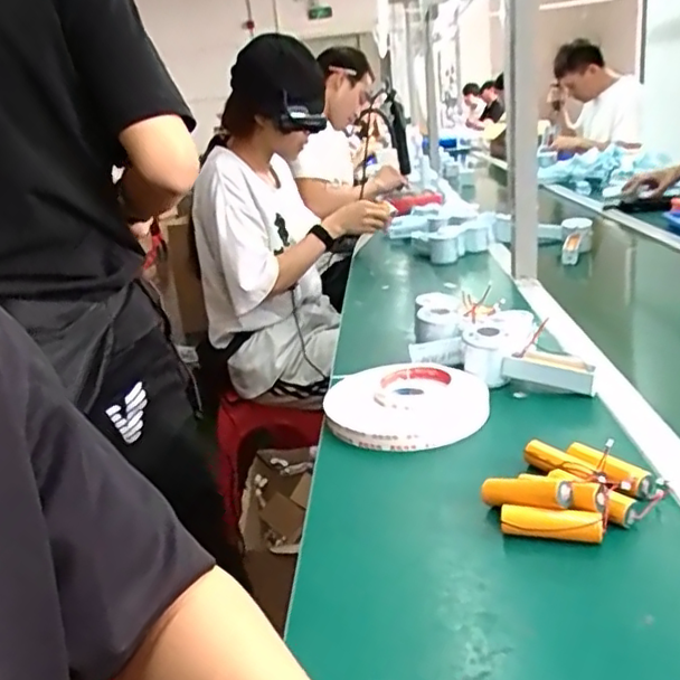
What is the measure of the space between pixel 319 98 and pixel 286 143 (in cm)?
13.7

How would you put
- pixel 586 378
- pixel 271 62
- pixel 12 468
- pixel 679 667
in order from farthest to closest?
pixel 271 62, pixel 586 378, pixel 679 667, pixel 12 468

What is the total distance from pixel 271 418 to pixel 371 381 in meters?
0.886

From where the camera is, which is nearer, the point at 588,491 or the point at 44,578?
the point at 44,578

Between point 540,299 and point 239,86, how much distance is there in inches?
32.24

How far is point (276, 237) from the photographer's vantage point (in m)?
1.504

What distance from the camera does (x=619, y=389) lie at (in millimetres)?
731

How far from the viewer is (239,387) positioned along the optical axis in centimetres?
158.7

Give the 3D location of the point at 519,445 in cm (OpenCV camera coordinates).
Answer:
(17.6, 10.4, 65.5)

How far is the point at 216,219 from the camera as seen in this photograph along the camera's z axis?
1394 millimetres

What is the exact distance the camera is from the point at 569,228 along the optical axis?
145.3 centimetres

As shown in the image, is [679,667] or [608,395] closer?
[679,667]

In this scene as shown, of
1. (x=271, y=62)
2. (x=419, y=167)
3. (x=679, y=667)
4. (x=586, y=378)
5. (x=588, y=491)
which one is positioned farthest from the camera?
(x=419, y=167)

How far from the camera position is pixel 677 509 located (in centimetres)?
51.7

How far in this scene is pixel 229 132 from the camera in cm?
157.0

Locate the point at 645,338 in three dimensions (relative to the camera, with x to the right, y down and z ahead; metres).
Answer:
(0.786, -0.004, 1.716)

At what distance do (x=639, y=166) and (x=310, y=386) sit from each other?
1400 mm

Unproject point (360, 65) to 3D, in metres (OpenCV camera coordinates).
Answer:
(0.071, -0.937, 2.281)

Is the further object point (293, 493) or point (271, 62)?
point (293, 493)

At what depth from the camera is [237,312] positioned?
1459 mm

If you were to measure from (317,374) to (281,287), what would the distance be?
21.8 centimetres

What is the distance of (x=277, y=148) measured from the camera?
157.7cm

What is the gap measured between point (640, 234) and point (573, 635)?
4.813ft
